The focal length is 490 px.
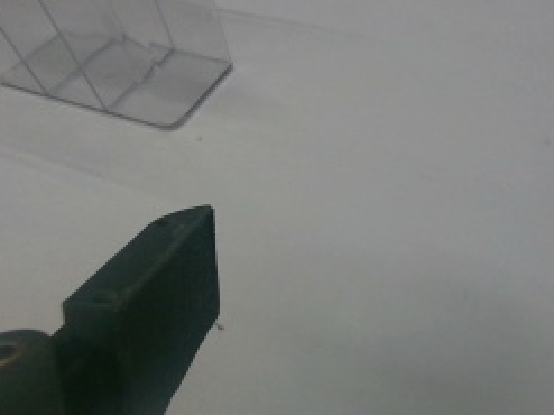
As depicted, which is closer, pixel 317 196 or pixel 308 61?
pixel 317 196

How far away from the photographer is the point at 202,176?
22.9 centimetres

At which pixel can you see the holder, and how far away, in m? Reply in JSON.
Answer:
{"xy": [90, 21], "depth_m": 0.214}

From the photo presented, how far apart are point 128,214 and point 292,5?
173 millimetres

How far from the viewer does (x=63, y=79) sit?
259 mm

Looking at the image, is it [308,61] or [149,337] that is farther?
[308,61]

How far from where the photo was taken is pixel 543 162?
7.84 inches

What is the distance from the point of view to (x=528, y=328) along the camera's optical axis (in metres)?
0.16

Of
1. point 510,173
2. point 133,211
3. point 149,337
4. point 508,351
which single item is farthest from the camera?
point 133,211

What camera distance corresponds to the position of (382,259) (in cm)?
18.5

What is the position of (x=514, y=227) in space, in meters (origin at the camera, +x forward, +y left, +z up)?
(0.182, -0.095, -0.008)

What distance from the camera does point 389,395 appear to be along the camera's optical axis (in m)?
0.15

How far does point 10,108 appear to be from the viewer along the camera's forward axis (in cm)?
28.8

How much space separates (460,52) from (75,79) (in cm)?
19.9

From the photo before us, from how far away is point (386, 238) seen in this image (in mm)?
191

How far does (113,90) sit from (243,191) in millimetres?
86

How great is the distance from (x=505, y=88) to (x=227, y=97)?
0.472ft

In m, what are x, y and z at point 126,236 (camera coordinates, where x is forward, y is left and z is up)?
(0.215, 0.061, -0.012)
